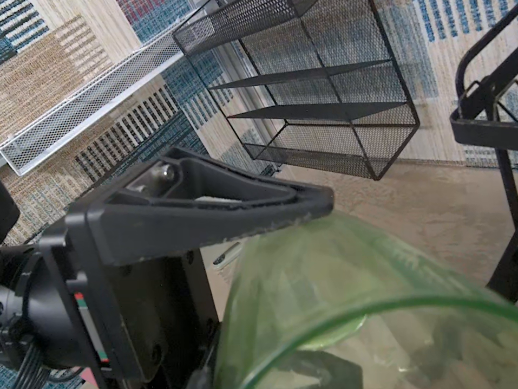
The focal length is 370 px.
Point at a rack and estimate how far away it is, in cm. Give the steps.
Location: (286, 45)
Edges: (228, 121), (385, 34)
Size in the image = √((385 − 228)² + (121 − 34)²) = 179 px
Actual size ≈ 31.9 cm
Depth = focal length × actual size ÷ size in the image = 370 × 31.9 ÷ 179 = 65.9 cm
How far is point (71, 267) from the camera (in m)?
0.140
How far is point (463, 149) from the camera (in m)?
0.587
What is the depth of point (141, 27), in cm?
76.3
